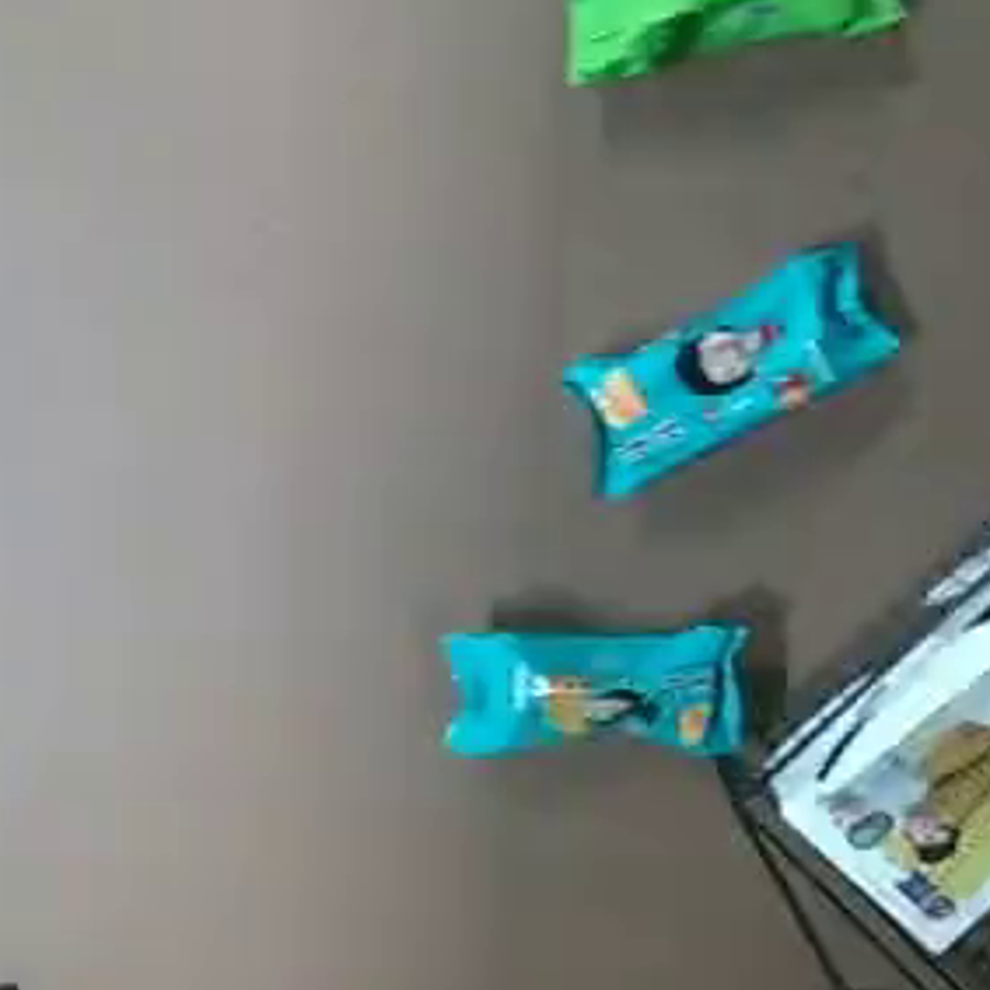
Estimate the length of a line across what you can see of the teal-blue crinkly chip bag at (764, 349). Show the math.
Real size ≈ 11.3 cm
Edges: (600, 428), (862, 303)
Size in the image = √((862 - 600)² + (428 - 303)²) = 290 px
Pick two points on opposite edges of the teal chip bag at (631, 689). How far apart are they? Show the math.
Real size ≈ 11.4 cm
Edges: (460, 689), (739, 689)
Size in the image = 739 - 460 = 279 px
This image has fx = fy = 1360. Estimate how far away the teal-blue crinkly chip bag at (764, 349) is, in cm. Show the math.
Distance = focal length × real size / size in the image = 1360 × 11.3 / 290 = 53.0 cm
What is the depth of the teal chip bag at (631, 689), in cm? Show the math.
Distance = focal length × real size / size in the image = 1360 × 11.4 / 279 = 55.6 cm
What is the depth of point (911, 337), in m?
0.553
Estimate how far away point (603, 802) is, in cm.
59.8
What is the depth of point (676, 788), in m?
0.596
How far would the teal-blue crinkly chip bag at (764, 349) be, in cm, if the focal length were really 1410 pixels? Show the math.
Distance = focal length × real size / size in the image = 1410 × 11.3 / 290 = 54.9 cm
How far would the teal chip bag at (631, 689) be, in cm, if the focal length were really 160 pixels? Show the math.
Distance = focal length × real size / size in the image = 160 × 11.4 / 279 = 6.5 cm
